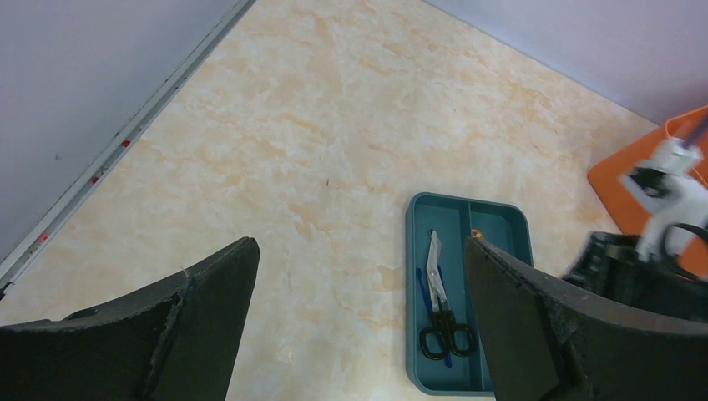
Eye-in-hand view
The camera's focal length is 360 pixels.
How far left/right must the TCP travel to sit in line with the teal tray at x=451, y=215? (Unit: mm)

Something like 115 millimeters to the right.

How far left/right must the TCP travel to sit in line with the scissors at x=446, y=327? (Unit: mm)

Something like 92 millimeters to the right.

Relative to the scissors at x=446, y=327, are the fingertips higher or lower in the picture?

The fingertips are higher in the picture.

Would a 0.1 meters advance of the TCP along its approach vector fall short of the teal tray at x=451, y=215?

Yep

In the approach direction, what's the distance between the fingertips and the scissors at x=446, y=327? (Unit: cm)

Approximately 6.2 centimeters.

